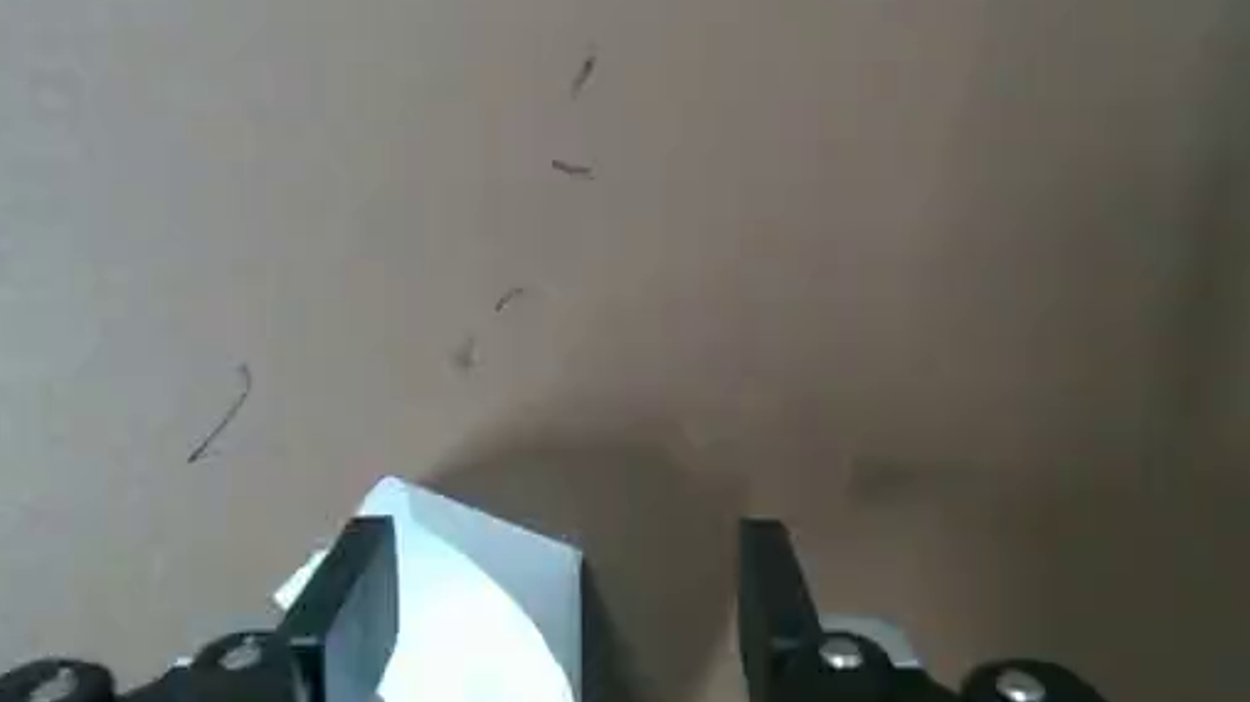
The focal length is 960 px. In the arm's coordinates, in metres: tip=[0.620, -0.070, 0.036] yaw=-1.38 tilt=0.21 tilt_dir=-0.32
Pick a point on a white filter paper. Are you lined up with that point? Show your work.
White filter paper: at (482, 639)
Where the gripper would land: (564, 513)
Gap right in the image ≈ -0.015 m
Gap up in the image ≈ -0.014 m
Image right, in the arm's axes = (cos(yaw), sin(yaw)) = (cos(-1.38), sin(-1.38)) = (0.190, -0.982)
Image up, in the arm's axes = (-sin(yaw), cos(yaw)) = (0.982, 0.190)
Move = gap right × image right + gap up × image up = -0.015 × (0.190, -0.982) + (-0.014) × (0.982, 0.190) = (-0.017, 0.012) m
New position = tip + move = (0.620, -0.070) + (-0.017, 0.012) = (0.603, -0.058) m
Length of the move = √((-0.017)² + 0.012²) = 0.021 m
Lined up (within 0.02 m)? 0.021 ≥ 0.02, so no
